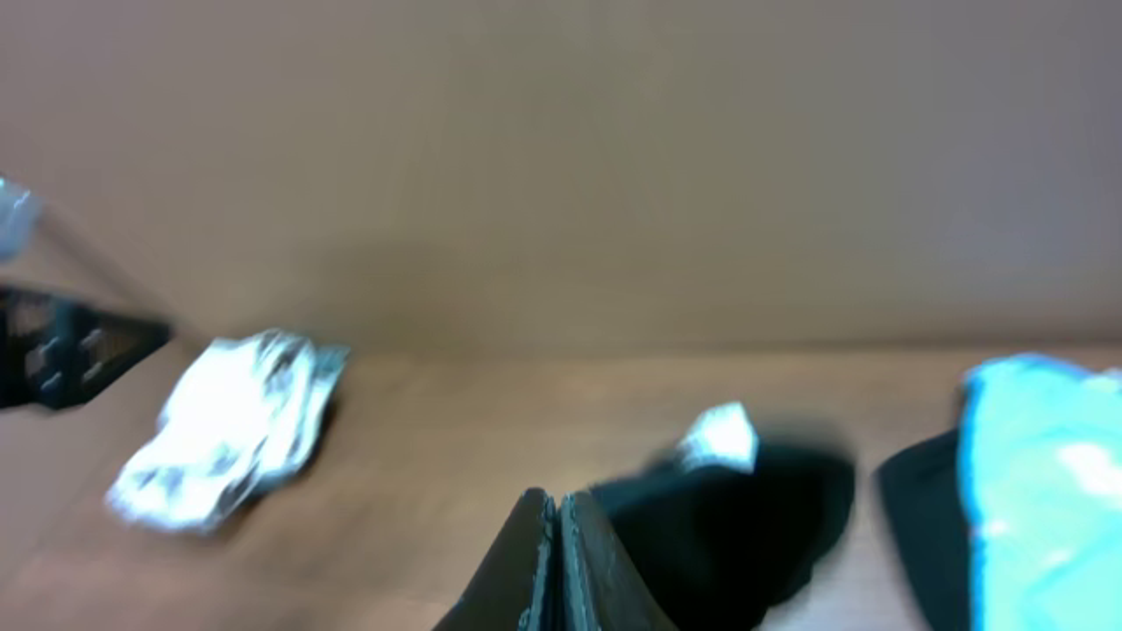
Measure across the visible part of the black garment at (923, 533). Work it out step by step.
Physical size ≈ 6.9 cm
Edge pixels: (893, 536), (966, 529)
Size in pixels = √((966 − 893)² + (536 − 529)²) = 73 px
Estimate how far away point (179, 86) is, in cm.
58.9
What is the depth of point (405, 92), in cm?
55.9
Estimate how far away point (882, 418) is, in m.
0.680
